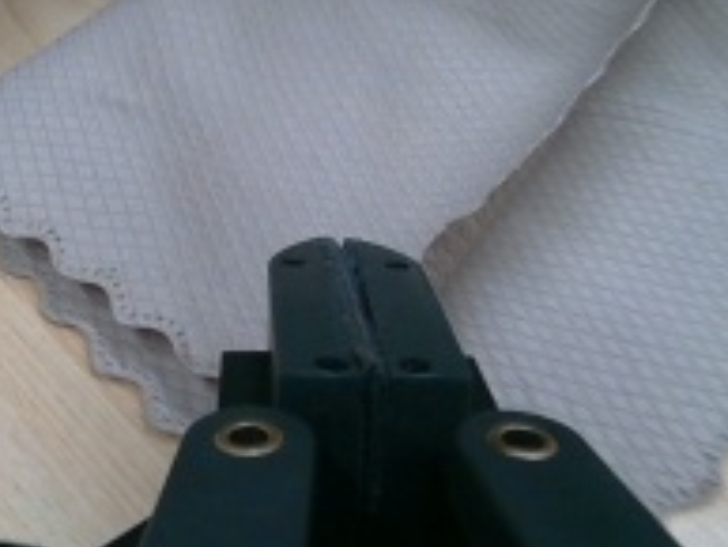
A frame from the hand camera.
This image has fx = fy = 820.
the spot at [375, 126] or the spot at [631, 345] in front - The spot at [631, 345]
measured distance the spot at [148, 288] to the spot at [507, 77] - 8.7 centimetres
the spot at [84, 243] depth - 13.8 centimetres
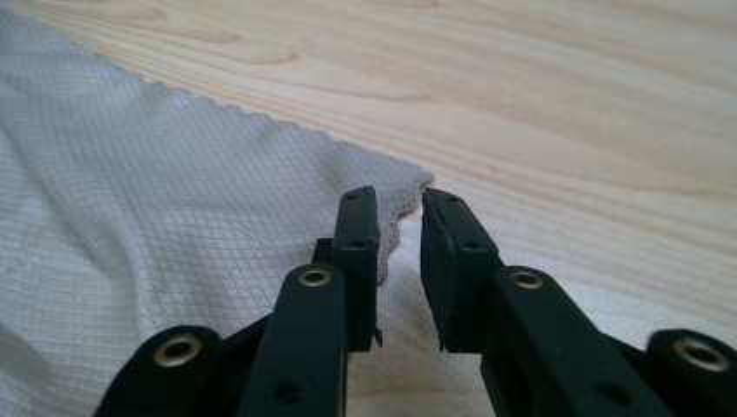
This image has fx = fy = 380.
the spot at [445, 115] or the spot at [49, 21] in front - The spot at [445, 115]
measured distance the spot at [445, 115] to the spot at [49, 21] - 20.9 centimetres
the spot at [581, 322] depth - 6.0 centimetres
